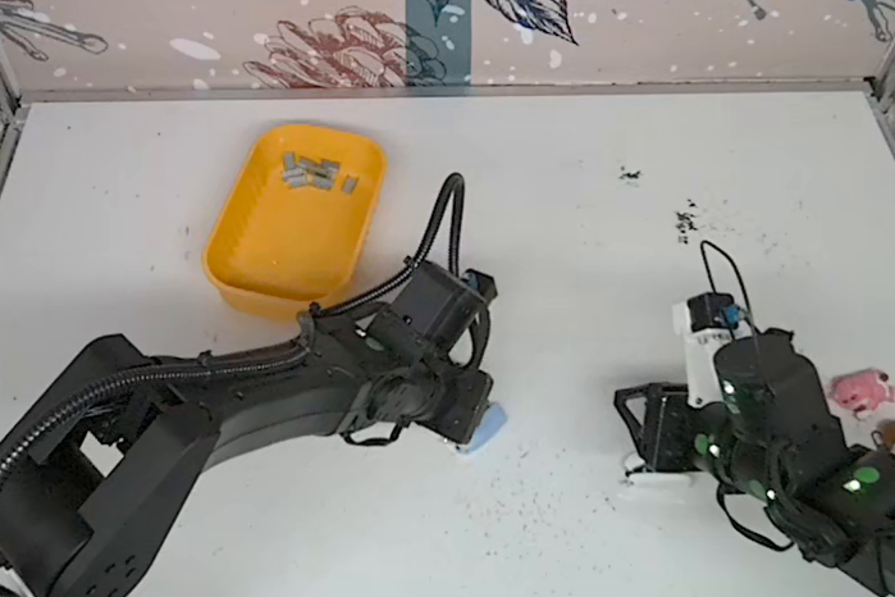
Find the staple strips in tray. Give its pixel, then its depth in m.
(297, 171), 1.147 m
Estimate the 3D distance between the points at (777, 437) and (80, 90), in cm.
98.6
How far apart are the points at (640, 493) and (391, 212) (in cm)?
42.5
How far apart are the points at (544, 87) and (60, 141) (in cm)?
64.7
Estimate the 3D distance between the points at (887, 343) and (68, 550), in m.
0.86
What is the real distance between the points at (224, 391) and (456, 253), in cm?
34.1
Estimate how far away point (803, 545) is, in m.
0.62
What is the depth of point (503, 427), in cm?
93.2
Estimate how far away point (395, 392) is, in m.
0.69
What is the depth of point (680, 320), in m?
0.79
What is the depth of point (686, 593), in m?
0.83
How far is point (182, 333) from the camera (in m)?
1.01
